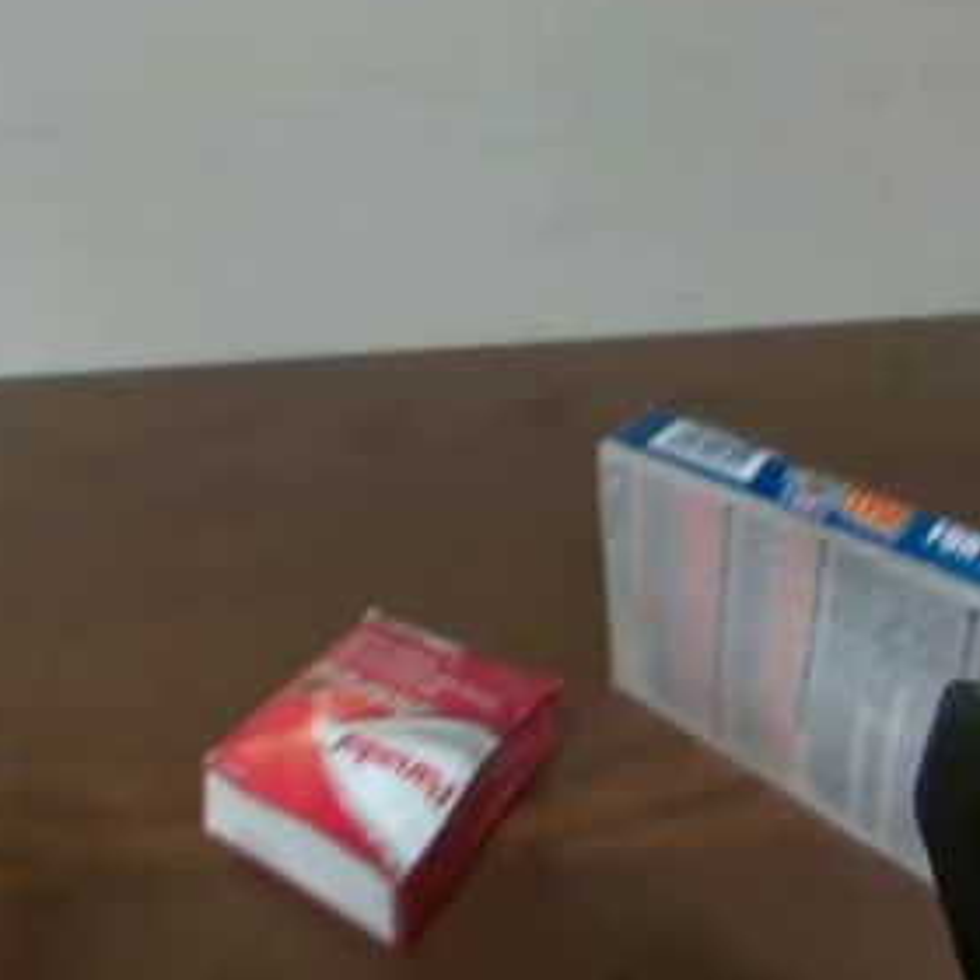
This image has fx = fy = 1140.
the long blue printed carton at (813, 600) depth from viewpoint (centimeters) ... 29.7
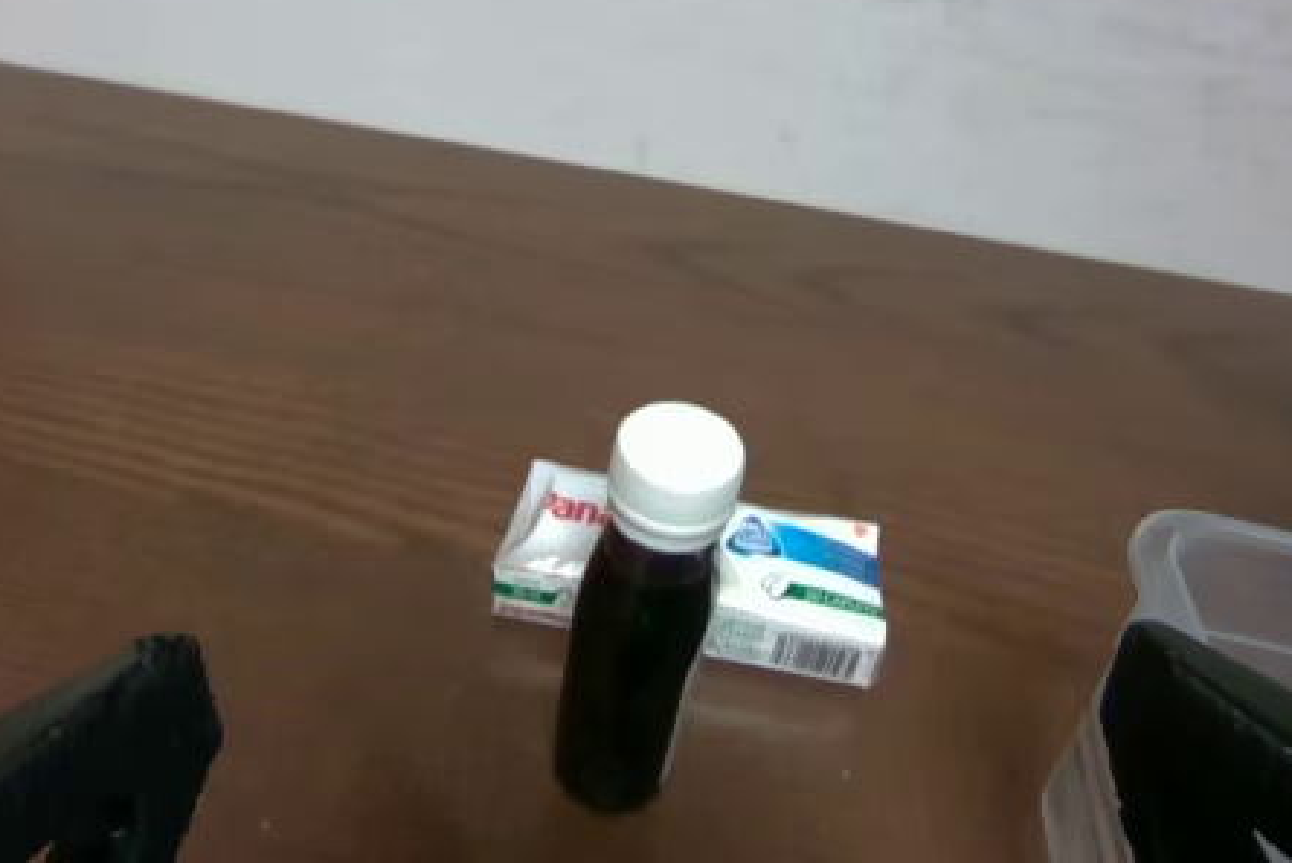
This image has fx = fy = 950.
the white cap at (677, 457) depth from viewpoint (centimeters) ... 20.9
